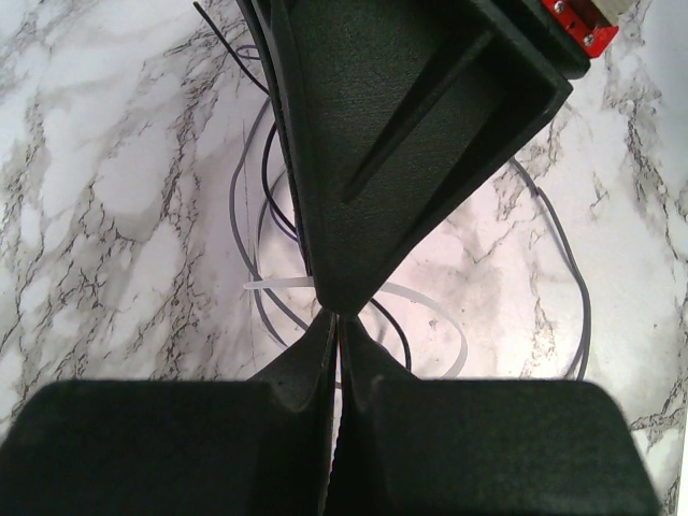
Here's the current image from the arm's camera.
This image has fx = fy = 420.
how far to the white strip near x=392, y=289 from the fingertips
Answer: 3.8 inches
